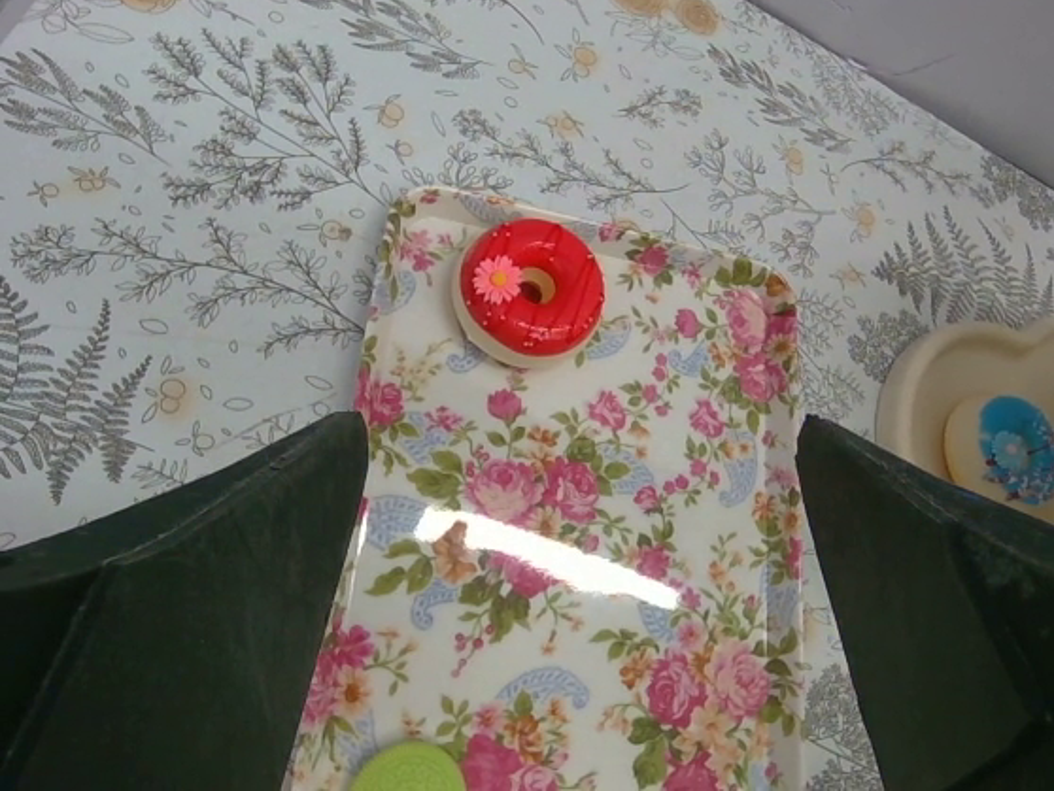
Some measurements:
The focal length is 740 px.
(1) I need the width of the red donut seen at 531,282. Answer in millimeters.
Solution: 66 mm, roughly.
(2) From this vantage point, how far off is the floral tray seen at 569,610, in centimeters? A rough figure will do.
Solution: Estimated at 32 cm.
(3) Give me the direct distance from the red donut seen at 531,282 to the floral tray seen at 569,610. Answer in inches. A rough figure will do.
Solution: Somewhere around 6 in.
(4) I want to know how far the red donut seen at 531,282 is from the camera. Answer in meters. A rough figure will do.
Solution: About 0.33 m.
